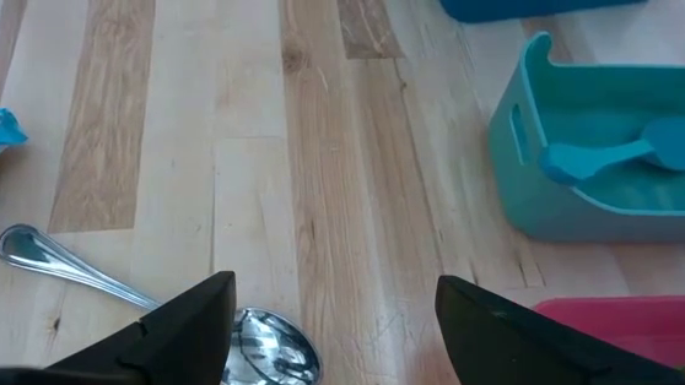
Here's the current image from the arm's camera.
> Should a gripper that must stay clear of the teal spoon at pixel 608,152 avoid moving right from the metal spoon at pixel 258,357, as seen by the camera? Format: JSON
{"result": "yes"}
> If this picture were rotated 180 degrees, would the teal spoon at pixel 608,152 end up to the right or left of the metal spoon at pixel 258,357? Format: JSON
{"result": "left"}
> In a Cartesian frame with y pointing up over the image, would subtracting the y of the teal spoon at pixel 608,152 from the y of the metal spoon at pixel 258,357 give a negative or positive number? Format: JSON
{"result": "negative"}
